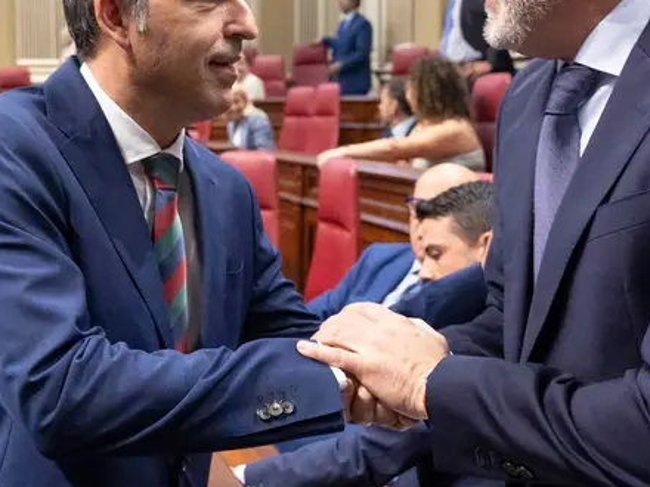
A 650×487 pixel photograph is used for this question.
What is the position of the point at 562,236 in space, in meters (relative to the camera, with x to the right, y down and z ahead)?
(0.20, -0.01, 1.03)

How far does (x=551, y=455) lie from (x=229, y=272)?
0.47 metres

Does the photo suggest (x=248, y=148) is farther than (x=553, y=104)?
Yes

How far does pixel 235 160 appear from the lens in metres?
4.79

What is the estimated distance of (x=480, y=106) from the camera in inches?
216

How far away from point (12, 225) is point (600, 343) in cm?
52

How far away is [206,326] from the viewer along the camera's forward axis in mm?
1289

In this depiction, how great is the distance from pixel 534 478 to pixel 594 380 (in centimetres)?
10

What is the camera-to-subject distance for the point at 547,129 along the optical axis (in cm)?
115

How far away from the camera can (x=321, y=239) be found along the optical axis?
452 centimetres

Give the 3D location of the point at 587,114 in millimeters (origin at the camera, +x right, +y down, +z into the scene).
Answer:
(239, -118, 1113)

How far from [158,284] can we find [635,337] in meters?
0.45

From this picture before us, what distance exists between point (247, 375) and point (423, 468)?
1.11 meters

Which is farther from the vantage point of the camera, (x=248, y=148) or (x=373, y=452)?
(x=248, y=148)

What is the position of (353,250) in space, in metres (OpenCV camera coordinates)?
(0.10, 0.02, 4.23)

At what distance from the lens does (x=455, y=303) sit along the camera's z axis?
2.38 metres

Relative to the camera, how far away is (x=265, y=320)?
4.69ft

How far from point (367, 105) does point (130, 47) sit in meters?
7.03

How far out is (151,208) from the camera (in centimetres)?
125

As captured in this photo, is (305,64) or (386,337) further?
(305,64)

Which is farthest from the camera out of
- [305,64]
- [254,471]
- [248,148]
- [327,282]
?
[305,64]

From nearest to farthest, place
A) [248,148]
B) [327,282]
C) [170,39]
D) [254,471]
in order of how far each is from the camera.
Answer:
[170,39] → [254,471] → [327,282] → [248,148]

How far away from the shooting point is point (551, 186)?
113 cm
